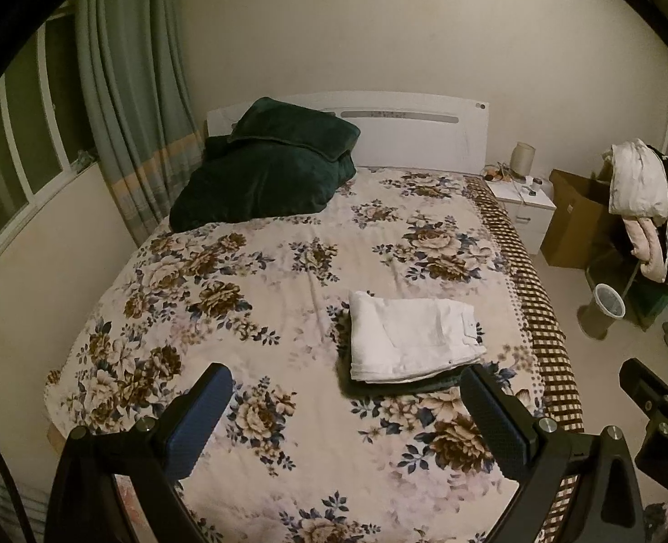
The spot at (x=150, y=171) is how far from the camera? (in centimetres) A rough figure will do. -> 123
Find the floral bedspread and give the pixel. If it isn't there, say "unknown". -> (x=251, y=293)
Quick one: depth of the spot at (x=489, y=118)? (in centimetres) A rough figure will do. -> 130
